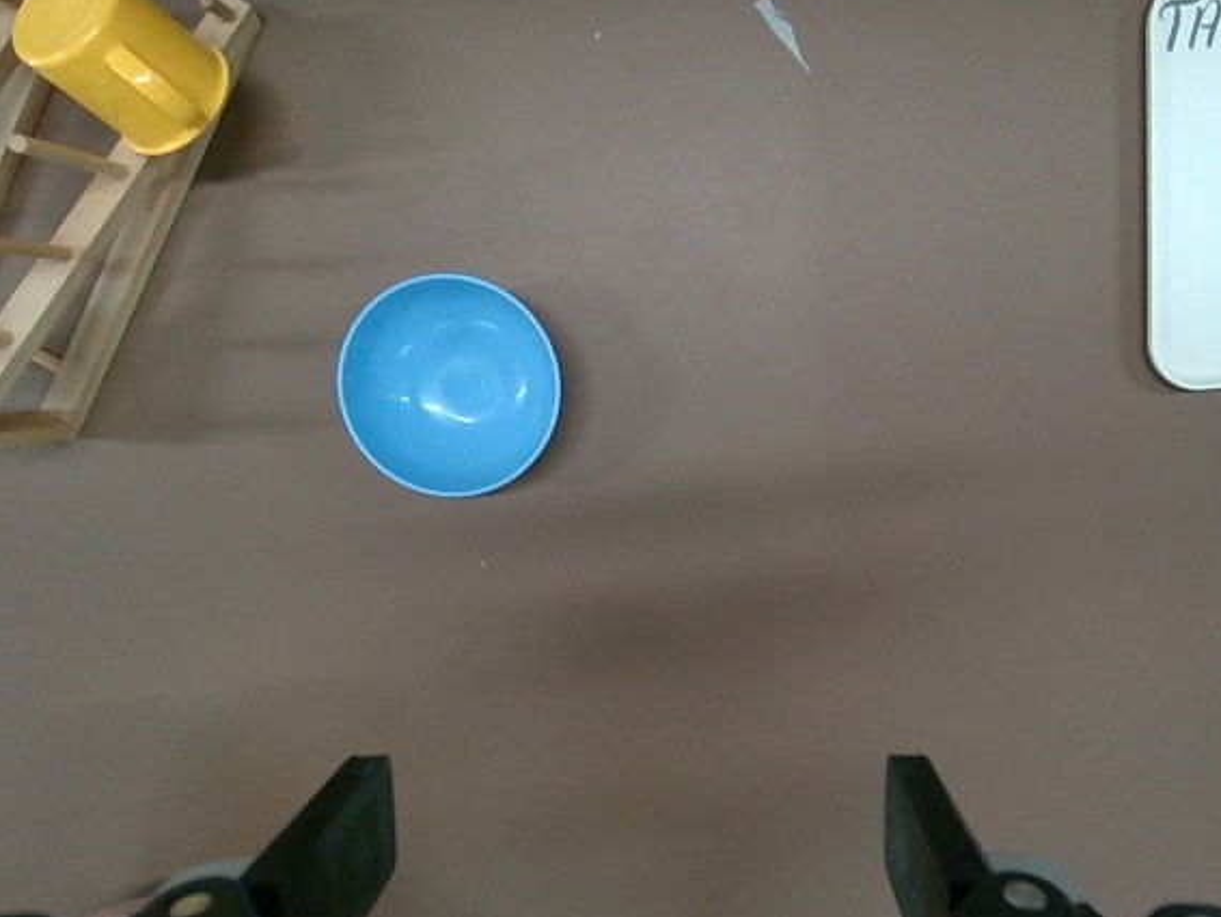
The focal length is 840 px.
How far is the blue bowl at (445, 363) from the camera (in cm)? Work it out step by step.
Actual size ≈ 13.7 cm
Edge pixels: (449, 275), (449, 495)
Size in pixels = 495 − 275 = 220 px
Distance = focal length × actual size / size in pixels = 840 × 13.7 / 220 = 52.3 cm
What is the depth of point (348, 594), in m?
0.573
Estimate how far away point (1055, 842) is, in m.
0.606
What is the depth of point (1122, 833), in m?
0.605
